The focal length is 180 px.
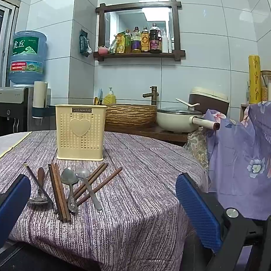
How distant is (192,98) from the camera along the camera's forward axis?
1.201 m

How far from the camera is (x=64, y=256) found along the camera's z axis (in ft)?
0.688

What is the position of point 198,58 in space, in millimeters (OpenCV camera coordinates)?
(538, -607, 1324)

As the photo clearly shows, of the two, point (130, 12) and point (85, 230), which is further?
point (130, 12)

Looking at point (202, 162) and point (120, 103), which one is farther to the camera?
point (120, 103)

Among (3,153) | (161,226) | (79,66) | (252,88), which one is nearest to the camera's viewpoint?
(161,226)

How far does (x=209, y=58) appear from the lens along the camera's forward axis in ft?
4.279

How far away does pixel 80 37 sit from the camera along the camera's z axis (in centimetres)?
119.2

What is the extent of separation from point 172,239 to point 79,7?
1535 mm

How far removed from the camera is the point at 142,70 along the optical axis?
4.701 feet

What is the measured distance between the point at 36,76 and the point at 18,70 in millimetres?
138

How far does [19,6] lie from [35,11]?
0.540 ft

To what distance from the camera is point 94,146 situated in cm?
49.5

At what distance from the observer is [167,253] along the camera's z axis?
0.912 ft

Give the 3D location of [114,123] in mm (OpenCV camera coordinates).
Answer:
(-133, -73, 1130)

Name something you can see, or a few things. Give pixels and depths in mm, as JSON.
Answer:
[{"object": "wooden-handled spoon", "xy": [39, 189], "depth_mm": 291}, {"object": "cream perforated utensil holder", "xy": [80, 133], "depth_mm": 477}, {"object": "basket sink", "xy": [130, 112], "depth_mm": 1079}, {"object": "purple striped cloth", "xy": [132, 215], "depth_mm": 262}, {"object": "pan", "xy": [179, 118], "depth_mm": 980}]

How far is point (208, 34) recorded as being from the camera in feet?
4.145

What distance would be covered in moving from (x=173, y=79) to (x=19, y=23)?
138.3 cm
